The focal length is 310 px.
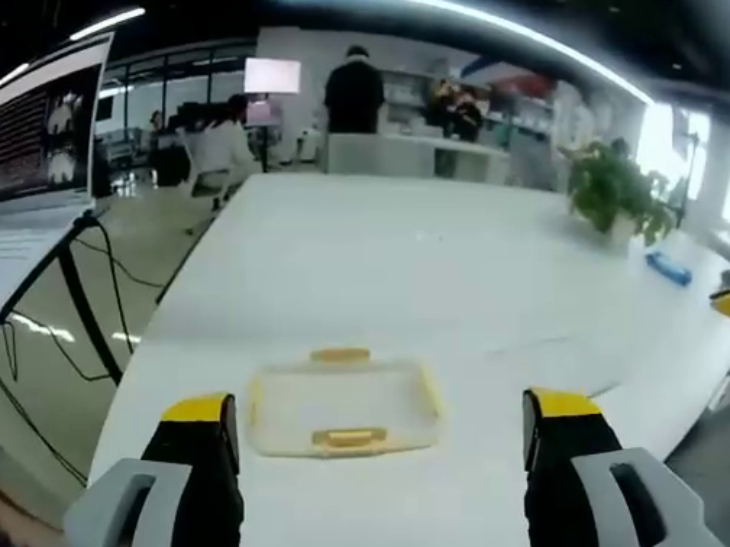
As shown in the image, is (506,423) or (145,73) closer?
(506,423)

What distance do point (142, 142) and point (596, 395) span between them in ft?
17.25

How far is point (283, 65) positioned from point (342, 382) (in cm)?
310.6

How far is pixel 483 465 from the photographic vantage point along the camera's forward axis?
23.1 cm

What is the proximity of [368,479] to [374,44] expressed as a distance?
514.2 centimetres

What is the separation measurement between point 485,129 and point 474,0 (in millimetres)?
1962

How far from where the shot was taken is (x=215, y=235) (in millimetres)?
671

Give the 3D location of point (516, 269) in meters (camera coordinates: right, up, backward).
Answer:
(0.321, 0.005, -0.600)

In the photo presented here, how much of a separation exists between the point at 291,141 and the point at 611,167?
13.734 feet

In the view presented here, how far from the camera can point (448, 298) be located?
0.49m

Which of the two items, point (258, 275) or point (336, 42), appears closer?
point (258, 275)

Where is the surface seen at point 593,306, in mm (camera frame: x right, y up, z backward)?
(437, -70, -473)

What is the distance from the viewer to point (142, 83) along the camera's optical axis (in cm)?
323.5

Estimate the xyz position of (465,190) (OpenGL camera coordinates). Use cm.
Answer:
(40.5, 33.3, -116.3)

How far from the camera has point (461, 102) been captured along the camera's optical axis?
410.8 centimetres

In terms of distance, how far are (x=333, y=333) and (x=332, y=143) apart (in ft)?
3.03

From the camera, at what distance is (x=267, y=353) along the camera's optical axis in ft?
1.17

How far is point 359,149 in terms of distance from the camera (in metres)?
1.14

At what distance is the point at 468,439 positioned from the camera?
0.852 ft

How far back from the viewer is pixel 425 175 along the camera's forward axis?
4.033ft

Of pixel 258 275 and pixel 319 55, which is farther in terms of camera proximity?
pixel 319 55

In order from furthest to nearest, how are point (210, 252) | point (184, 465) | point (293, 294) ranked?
1. point (210, 252)
2. point (293, 294)
3. point (184, 465)

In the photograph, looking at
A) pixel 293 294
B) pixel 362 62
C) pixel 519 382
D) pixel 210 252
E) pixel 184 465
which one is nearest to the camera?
pixel 184 465
